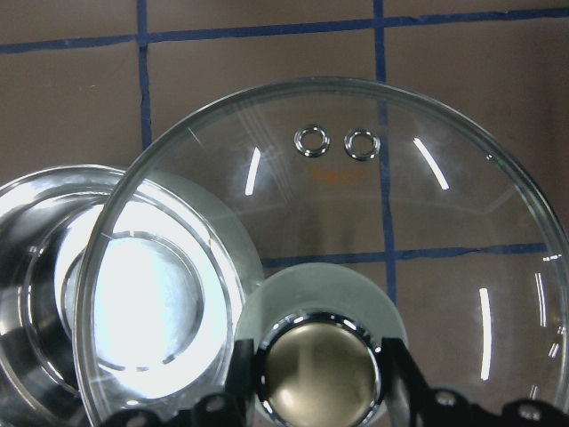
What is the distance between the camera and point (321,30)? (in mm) about 420mm
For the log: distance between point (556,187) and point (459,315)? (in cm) about 16.4cm
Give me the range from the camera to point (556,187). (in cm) about 42.0cm
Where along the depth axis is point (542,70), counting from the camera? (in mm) about 418mm
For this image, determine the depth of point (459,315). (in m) about 0.423m
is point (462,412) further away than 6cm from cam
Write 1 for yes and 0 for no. 1
